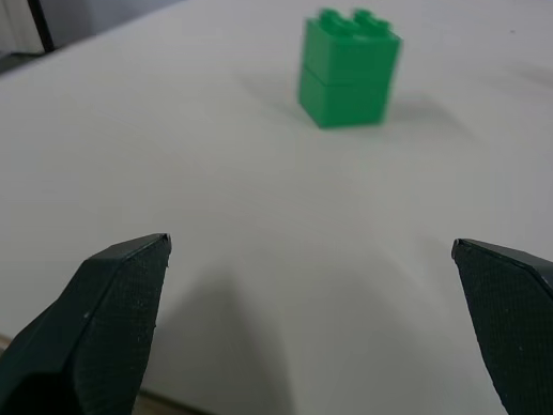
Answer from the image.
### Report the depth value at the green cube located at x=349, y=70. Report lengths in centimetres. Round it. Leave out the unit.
18

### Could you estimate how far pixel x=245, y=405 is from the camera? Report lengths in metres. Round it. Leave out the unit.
0.09

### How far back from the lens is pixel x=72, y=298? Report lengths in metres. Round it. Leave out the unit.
0.07

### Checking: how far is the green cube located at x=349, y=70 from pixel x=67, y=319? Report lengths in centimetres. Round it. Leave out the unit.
16

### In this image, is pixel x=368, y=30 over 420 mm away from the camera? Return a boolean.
false

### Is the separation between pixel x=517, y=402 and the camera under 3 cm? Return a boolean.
false

